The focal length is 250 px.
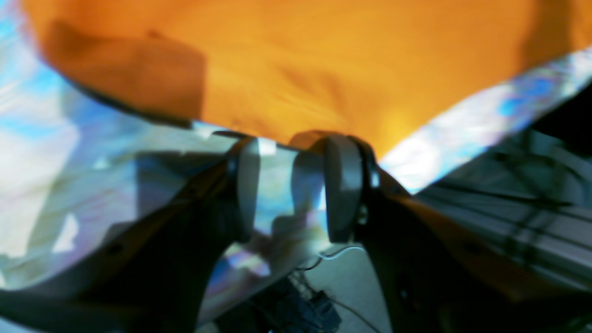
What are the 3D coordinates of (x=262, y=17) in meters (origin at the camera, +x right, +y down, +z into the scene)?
(-0.017, -0.066, 0.109)

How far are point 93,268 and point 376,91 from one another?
13.2 centimetres

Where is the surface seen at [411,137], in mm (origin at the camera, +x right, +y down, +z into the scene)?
(65, -19, 146)

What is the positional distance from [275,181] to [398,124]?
0.077 metres

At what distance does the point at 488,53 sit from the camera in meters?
0.150

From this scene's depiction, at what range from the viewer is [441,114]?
14.9 centimetres

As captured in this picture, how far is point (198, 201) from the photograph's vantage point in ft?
0.265

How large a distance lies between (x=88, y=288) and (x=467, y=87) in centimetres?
19.0

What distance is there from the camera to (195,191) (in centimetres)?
8.6

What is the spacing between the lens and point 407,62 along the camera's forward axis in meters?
0.135

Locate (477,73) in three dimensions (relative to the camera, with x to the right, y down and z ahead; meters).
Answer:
(0.107, -0.058, 0.151)

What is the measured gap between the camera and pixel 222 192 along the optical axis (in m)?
0.088

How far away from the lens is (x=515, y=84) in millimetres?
162

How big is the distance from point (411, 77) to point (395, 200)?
90mm

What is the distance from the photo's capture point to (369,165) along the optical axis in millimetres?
89

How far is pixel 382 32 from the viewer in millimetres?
128

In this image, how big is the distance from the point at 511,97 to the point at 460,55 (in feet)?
0.175

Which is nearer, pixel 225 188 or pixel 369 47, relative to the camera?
pixel 225 188

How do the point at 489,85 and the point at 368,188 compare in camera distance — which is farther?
the point at 489,85

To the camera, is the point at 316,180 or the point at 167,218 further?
the point at 316,180

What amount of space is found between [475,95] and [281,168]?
0.422 feet
